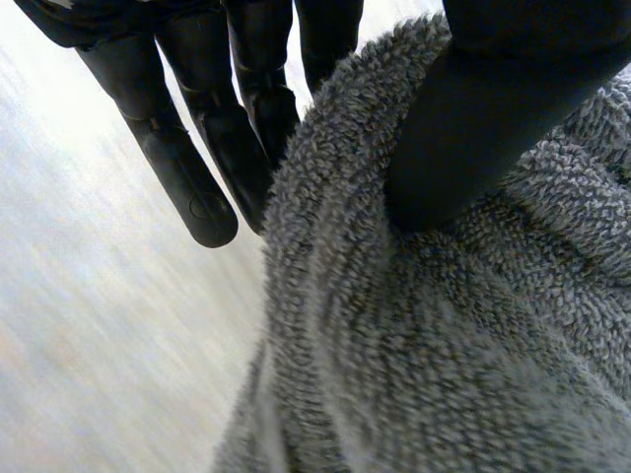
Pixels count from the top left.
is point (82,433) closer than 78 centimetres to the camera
Yep
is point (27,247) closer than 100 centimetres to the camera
Yep
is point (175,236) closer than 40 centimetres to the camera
Nope
